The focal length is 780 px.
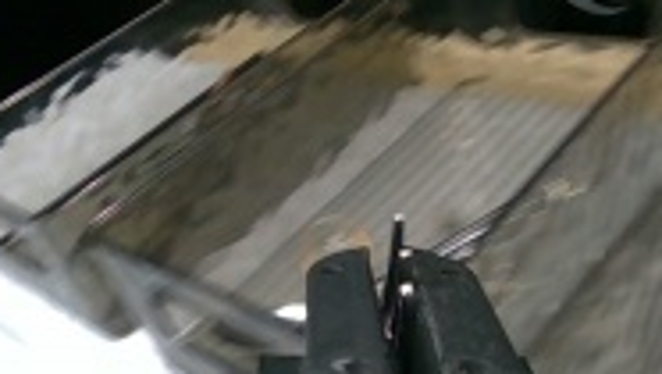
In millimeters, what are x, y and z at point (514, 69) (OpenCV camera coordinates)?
(103, -65, 447)

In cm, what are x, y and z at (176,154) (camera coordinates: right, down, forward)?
(-7.3, -1.5, 36.3)

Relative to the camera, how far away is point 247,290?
36.9 cm

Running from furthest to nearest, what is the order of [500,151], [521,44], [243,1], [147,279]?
[243,1], [521,44], [500,151], [147,279]

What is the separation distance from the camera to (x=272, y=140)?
37.3cm

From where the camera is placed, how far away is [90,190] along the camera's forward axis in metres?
0.336

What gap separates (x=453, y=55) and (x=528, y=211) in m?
0.225

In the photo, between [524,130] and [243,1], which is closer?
[524,130]

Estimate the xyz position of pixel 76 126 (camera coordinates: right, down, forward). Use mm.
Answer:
(-163, -38, 495)

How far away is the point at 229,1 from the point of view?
0.565 meters

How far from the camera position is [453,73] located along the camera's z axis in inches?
18.36

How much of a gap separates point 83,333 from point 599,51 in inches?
11.84

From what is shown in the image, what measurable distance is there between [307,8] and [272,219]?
0.730 feet

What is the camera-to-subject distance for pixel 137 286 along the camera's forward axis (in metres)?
0.296

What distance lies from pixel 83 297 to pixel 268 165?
107 millimetres

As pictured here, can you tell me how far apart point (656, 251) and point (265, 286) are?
186 mm

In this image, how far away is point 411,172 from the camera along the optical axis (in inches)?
16.23

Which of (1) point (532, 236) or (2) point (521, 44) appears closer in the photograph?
(1) point (532, 236)

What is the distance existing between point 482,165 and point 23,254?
23.8 cm

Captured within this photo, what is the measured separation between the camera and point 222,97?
1.246ft

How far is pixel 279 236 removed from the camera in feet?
1.277

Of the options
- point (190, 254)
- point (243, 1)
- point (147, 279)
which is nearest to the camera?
point (147, 279)
